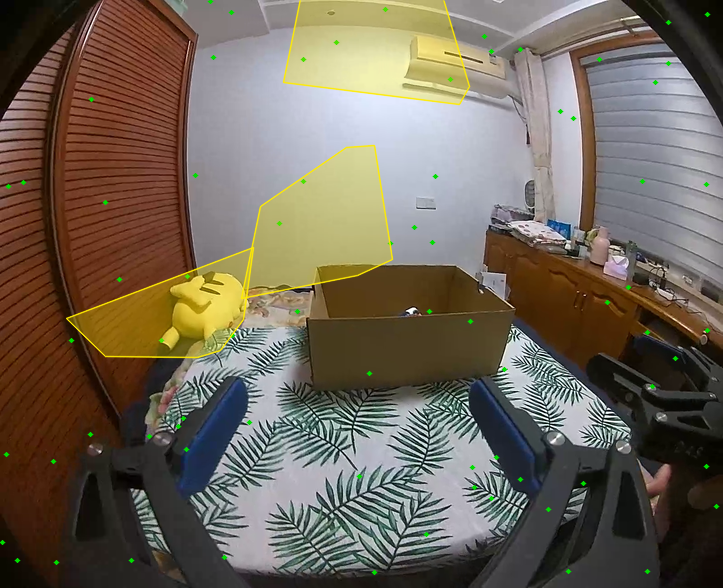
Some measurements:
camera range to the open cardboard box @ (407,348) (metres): 0.38
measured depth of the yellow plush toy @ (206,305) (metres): 0.92
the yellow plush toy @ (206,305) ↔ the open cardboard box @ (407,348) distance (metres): 0.83
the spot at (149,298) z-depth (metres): 0.77
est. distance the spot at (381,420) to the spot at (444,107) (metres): 2.32
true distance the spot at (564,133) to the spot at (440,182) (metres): 1.17
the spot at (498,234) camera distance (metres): 2.05
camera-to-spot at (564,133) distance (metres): 1.39
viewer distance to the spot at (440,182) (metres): 2.03
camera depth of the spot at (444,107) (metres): 1.76
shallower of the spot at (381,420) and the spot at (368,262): spot at (381,420)
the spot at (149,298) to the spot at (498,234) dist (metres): 2.34
